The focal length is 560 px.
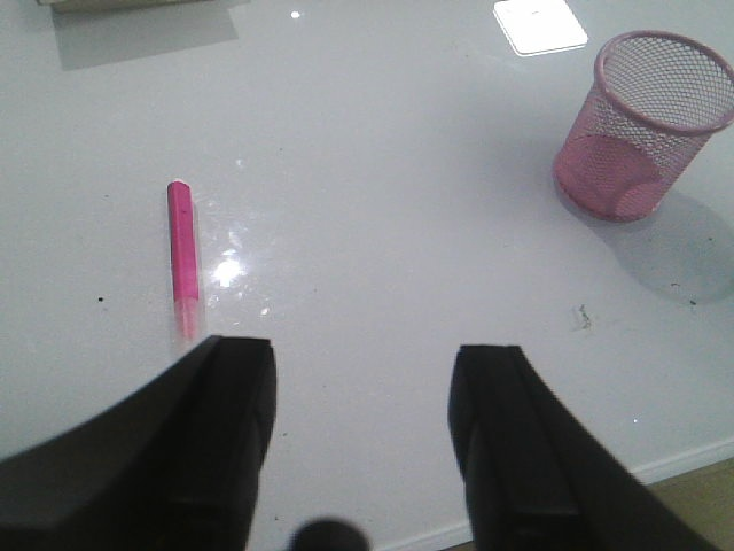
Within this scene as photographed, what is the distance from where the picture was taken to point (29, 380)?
0.336 meters

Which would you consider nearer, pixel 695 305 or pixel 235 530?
pixel 235 530

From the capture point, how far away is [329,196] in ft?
1.348

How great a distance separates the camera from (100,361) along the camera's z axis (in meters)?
0.344

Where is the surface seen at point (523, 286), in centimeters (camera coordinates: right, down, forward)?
(10.3, 2.4, 37.4)

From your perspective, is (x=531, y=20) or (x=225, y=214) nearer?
(x=225, y=214)

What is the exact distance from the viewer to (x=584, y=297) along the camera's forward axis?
1.212ft

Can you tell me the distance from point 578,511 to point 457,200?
13.71 inches

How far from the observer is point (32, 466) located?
0.070 meters

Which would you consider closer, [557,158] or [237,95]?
[557,158]

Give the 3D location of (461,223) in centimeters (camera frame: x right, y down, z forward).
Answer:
(6.7, -1.9, 40.0)

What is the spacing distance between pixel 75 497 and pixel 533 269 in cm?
34.9

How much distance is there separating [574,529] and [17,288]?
39.1cm

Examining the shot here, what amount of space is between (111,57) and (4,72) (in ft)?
0.292

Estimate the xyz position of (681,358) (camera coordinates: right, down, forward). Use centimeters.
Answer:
(19.3, 6.7, 34.8)

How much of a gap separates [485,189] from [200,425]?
1.159ft

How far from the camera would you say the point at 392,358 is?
34.7cm

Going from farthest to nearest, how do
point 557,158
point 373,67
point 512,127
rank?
point 373,67 > point 512,127 > point 557,158

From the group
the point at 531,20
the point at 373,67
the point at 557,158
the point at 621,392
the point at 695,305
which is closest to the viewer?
the point at 621,392

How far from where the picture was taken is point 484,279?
376 millimetres

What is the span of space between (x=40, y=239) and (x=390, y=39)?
1.063 feet

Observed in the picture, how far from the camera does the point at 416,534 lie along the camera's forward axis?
0.296 m

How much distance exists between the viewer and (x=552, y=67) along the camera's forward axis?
483mm
